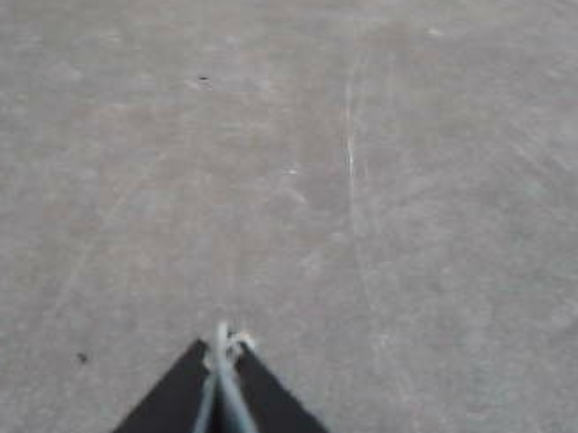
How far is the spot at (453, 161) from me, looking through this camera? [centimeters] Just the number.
45.6
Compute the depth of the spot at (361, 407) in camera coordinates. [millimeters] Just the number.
292
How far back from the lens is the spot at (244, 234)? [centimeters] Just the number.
36.6
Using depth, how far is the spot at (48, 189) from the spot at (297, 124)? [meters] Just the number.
0.157
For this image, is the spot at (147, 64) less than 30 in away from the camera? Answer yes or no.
yes
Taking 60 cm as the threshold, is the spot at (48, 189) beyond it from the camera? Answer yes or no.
no
